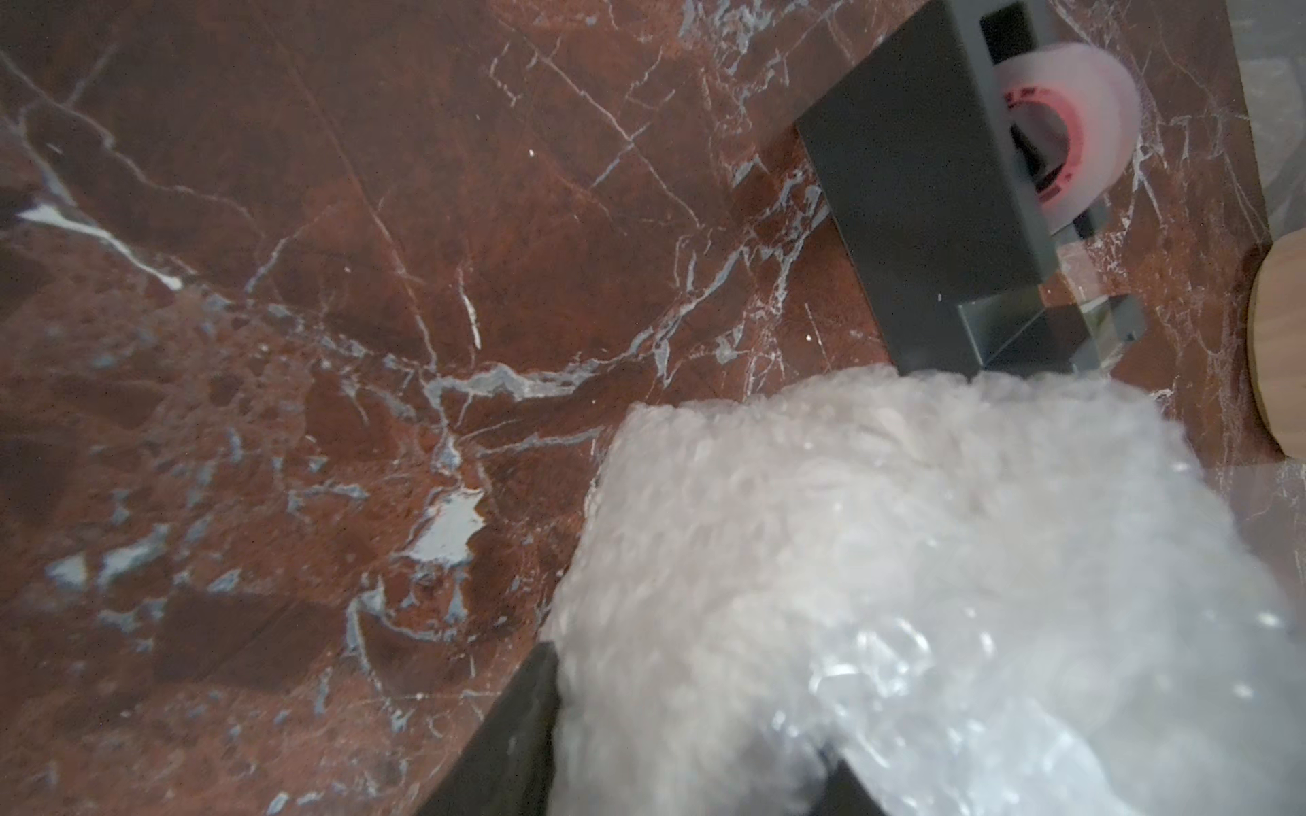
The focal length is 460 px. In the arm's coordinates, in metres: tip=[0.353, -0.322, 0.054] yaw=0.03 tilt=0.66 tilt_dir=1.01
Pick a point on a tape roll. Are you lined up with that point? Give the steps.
Tape roll: pixel (1072, 77)
Spot straight below the gripper: (592, 598)
Error right in the image: about 0.109 m
Error up in the image: about 0.132 m
Image right, in the arm's axes = (cos(yaw), sin(yaw)) = (cos(0.03), sin(0.03)) = (1.000, 0.030)
Image up, in the arm's axes = (-sin(yaw), cos(yaw)) = (-0.030, 1.000)
Move = error right * image right + error up * image up = 0.109 * (1.000, 0.030) + 0.132 * (-0.030, 1.000) = (0.105, 0.135) m
New position = tip + move = (0.353, -0.322) + (0.105, 0.135) = (0.458, -0.187) m
Length of the move = sqrt(0.105^2 + 0.135^2) = 0.171 m
Lined up (within 0.02 m)? 0.171 >= 0.02, so no
